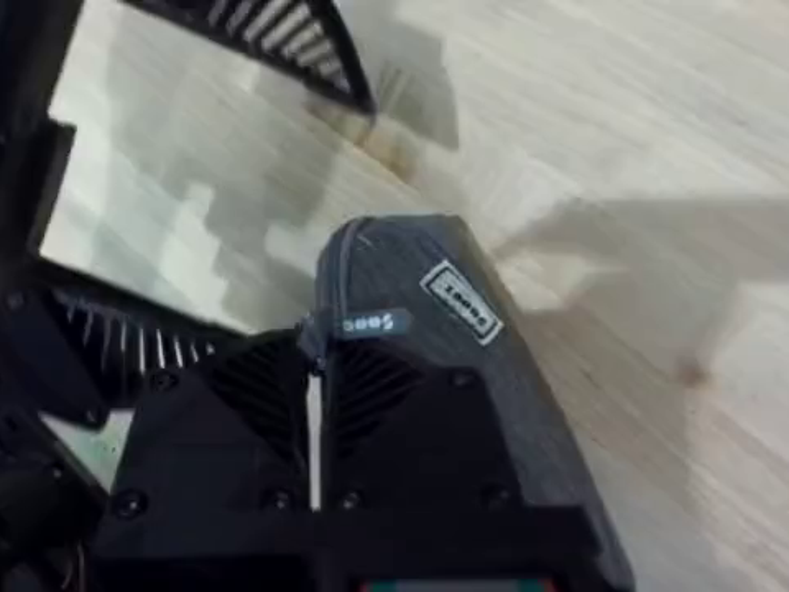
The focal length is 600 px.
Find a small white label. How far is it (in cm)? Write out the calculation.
Position in the image: (444, 282)
Opposite edges: (431, 270), (496, 335)
Apparent size = √((496 − 431)² + (335 − 270)²) = 92 px
Real size ≈ 3.6 cm
Distance from the camera = focal length × real size ÷ apparent size = 600 × 3.6 ÷ 92 = 23.5 cm
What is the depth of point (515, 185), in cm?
29.6
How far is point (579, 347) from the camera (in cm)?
28.8
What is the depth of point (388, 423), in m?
0.151
